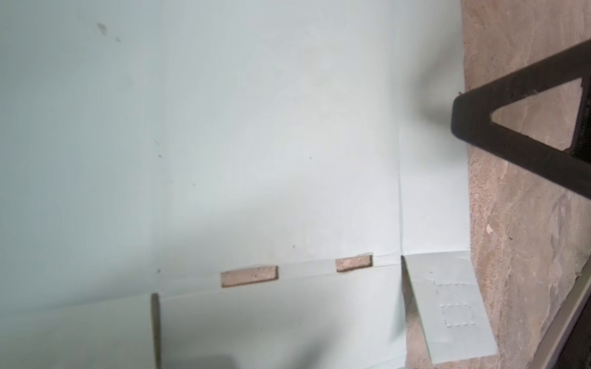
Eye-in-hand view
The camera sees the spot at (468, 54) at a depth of 17.9 centimeters.
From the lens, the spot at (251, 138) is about 11.3 centimeters away.
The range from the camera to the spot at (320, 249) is 11.7 centimeters.
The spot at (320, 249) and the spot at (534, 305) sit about 19.5 centimeters from each other.
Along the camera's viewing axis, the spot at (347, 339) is 11.8 centimeters out.
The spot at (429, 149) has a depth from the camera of 14.7 centimeters.
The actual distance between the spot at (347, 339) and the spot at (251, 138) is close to 8.4 centimeters.
